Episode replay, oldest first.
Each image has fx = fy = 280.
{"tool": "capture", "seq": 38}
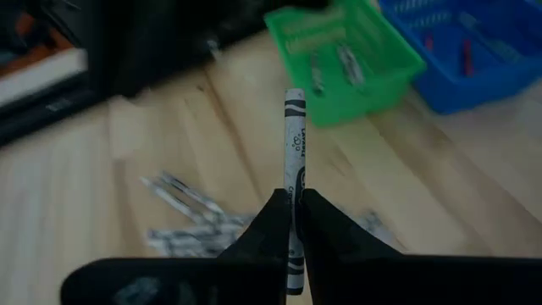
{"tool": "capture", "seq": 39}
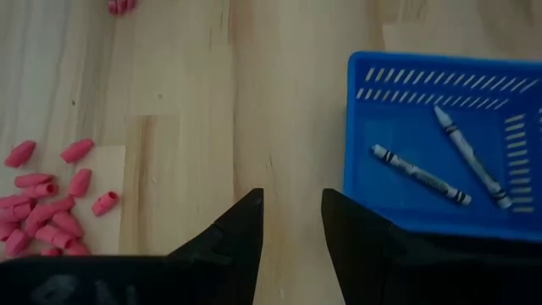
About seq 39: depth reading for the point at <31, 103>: 24.3 centimeters.
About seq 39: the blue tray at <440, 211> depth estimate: 21.0 centimeters.
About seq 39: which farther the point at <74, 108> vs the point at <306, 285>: The point at <74, 108>.
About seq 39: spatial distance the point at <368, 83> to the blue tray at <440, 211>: 11.3 centimeters.
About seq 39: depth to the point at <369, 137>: 22.6 centimeters.
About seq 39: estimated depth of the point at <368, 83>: 20.7 centimeters.
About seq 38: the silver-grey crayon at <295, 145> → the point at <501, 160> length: 22.5 centimeters.
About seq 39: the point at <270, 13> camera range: 25.7 centimeters.
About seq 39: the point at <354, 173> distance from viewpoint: 22.0 centimeters.
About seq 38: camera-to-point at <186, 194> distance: 27.3 centimeters.
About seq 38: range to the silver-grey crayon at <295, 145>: 10.7 centimeters.
